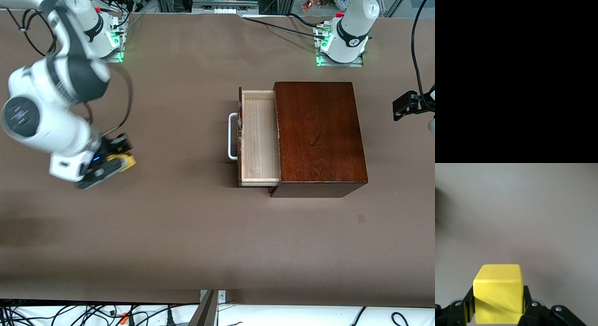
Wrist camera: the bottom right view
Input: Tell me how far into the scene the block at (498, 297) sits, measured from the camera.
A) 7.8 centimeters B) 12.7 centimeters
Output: B)
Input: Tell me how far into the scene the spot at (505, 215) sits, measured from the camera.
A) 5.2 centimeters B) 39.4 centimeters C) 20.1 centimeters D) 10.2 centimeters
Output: B)
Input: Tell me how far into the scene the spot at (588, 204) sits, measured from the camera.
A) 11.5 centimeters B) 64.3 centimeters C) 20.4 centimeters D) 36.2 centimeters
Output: D)
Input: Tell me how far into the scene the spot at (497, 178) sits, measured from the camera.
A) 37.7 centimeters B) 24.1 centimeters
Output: A)
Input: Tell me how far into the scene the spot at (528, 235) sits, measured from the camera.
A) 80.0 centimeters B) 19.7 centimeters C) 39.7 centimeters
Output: C)
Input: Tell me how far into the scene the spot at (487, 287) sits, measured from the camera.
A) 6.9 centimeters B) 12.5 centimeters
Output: B)
